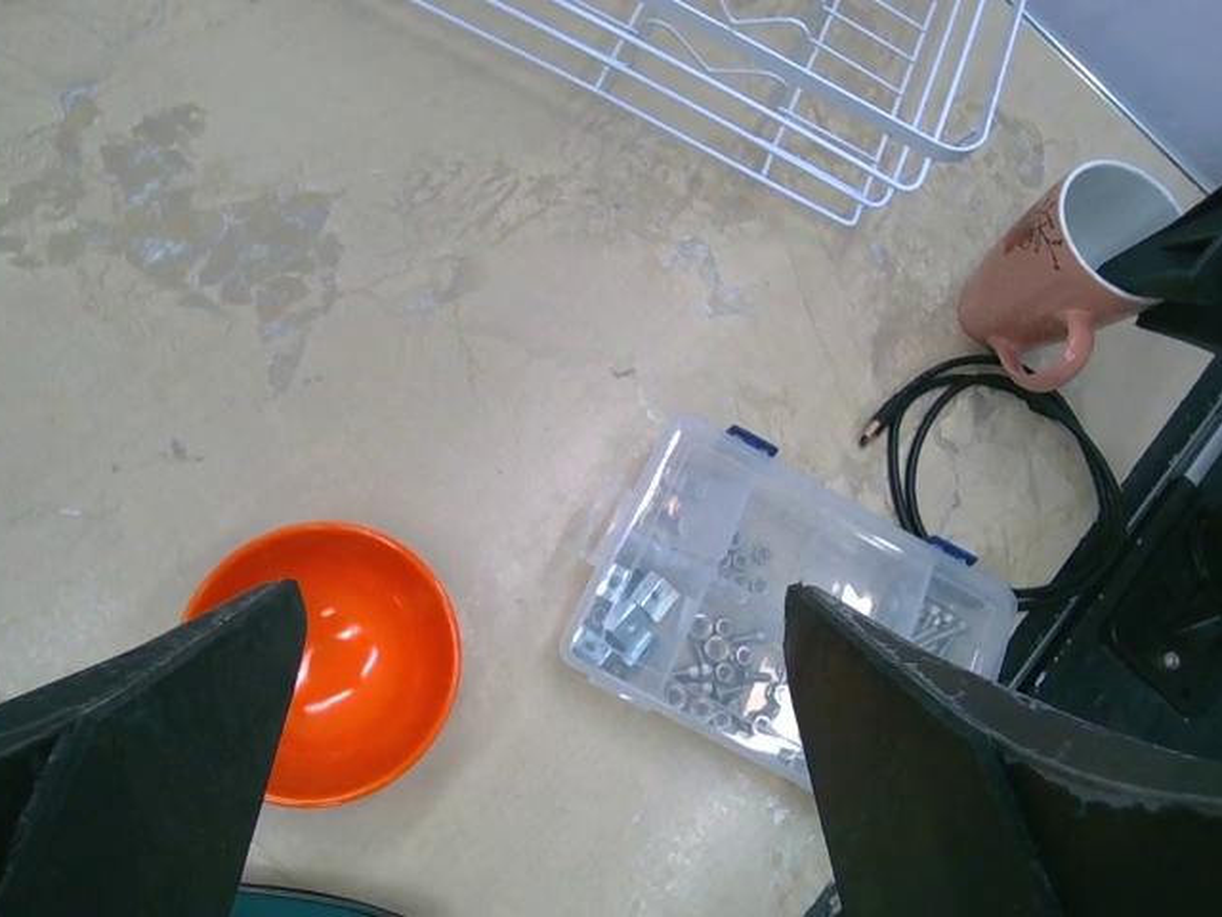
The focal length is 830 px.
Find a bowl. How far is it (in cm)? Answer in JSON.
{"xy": [354, 650], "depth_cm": 36.2}
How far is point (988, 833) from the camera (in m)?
0.074
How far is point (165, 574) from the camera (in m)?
0.377
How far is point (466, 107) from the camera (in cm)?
47.8
